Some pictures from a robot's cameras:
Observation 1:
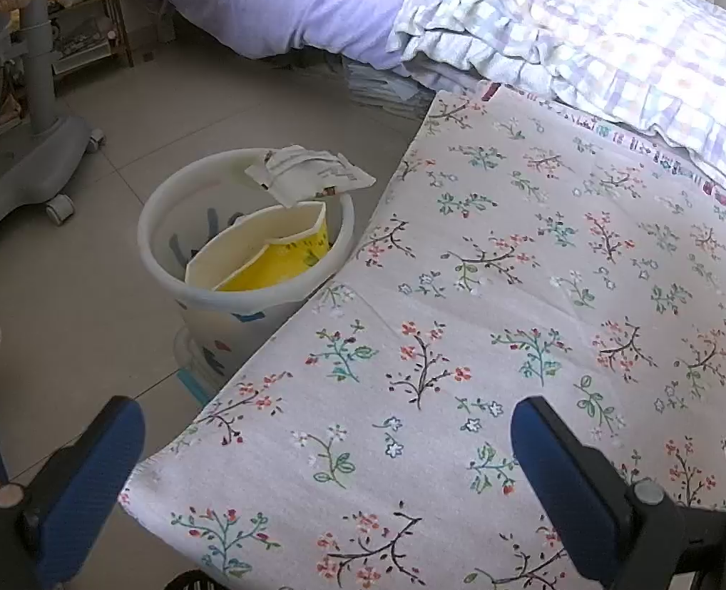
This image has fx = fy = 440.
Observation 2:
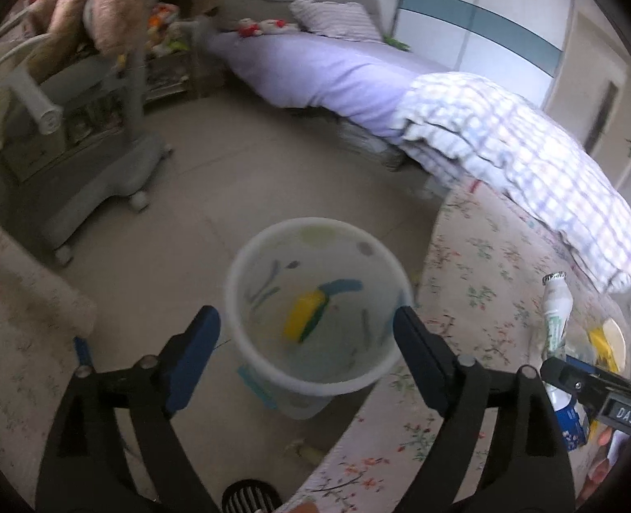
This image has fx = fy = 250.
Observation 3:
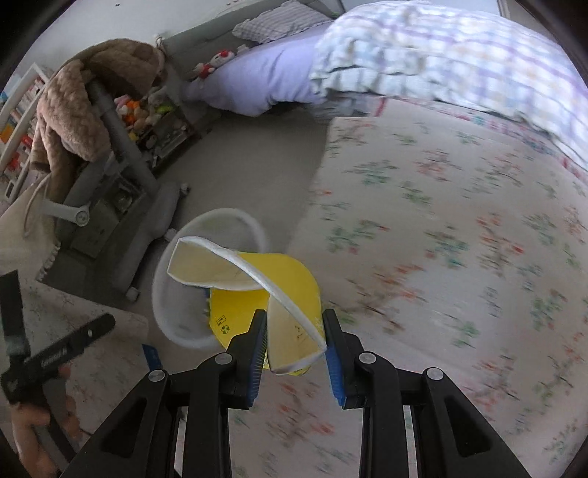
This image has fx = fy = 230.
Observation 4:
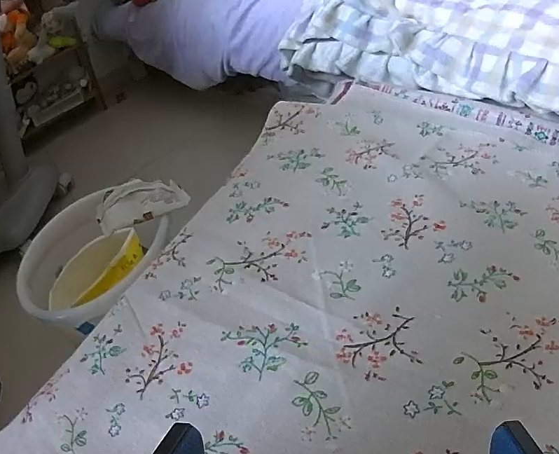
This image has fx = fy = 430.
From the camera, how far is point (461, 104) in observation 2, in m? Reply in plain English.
About 0.367 m from the camera.
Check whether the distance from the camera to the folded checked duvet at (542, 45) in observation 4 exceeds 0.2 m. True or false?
true
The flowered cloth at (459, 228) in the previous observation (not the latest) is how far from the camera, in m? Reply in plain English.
Close to 0.158 m.
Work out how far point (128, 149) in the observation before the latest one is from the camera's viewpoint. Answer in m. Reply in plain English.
The depth is 0.671 m.
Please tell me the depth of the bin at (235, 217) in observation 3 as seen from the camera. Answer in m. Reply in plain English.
The bin at (235, 217) in observation 3 sits about 0.284 m away.
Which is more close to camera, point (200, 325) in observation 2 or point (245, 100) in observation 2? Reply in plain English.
The closer one is point (200, 325) in observation 2.
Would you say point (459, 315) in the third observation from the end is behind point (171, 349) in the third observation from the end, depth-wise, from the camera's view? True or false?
true
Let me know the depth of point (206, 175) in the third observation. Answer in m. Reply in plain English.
It's 1.000 m away.
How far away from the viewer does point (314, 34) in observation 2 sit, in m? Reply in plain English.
It's about 1.025 m away.
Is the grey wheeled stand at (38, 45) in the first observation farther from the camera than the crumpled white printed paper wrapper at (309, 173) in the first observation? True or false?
true
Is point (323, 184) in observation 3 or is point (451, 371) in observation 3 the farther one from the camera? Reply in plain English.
Farther: point (323, 184) in observation 3
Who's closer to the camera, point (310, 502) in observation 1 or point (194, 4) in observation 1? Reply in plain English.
Pretty sure it's point (310, 502) in observation 1.
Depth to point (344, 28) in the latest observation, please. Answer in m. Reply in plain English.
Estimated at 0.551 m.
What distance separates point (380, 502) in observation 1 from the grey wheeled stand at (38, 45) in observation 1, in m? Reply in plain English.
Best guess: 1.087 m.
